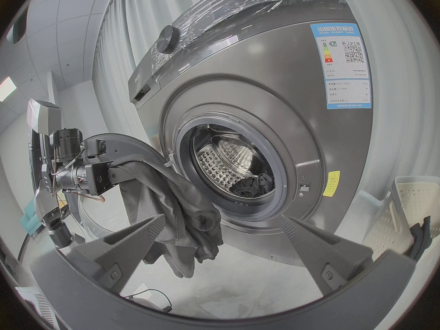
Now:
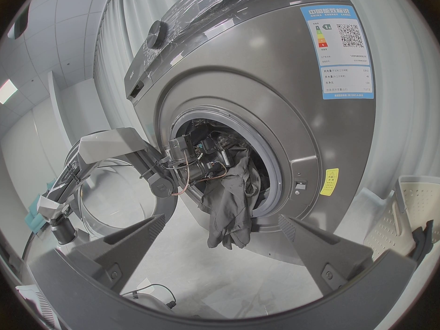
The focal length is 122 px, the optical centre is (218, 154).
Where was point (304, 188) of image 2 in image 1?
[308, 190]
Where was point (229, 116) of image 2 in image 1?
[238, 123]
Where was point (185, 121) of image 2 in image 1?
[192, 126]
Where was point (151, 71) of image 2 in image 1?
[160, 75]
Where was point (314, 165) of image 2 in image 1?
[317, 168]
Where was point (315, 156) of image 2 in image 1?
[318, 160]
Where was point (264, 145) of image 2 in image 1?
[272, 150]
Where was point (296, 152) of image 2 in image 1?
[301, 156]
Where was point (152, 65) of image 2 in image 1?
[161, 69]
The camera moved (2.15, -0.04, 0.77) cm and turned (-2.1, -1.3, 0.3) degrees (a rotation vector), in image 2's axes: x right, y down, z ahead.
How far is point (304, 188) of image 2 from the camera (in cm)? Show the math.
Match in image 1: (308, 190)
Lens distortion: too large to triangulate
Estimated depth ≈ 18.0 cm
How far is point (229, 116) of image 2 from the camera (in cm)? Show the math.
Match in image 1: (238, 123)
Lens distortion: small
Corrected for the turn = (238, 123) rotated by (2.1, 1.3, -0.3) degrees = (241, 118)
Disparity in x = 241 - 229 = 12 px
Pixels from centre = 241 - 218 = 23 px
Depth = (focal length * move right - pixels from centre * move ahead) / disparity = (122 * 2.15 - 23 * 0.77) / 12 = (262.3 - 17.71) / 12 = 244.59 / 12 = 20.4 cm
